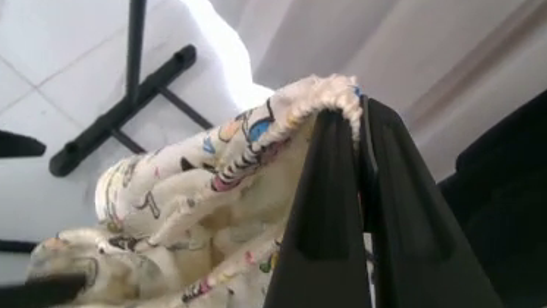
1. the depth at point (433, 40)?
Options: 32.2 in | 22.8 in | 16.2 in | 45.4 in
32.2 in
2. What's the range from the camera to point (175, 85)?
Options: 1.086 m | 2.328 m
1.086 m
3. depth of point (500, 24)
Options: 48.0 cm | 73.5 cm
73.5 cm
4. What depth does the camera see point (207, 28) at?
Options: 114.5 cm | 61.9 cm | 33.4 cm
114.5 cm
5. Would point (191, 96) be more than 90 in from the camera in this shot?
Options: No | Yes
No
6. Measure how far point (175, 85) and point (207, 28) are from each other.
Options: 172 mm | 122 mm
172 mm
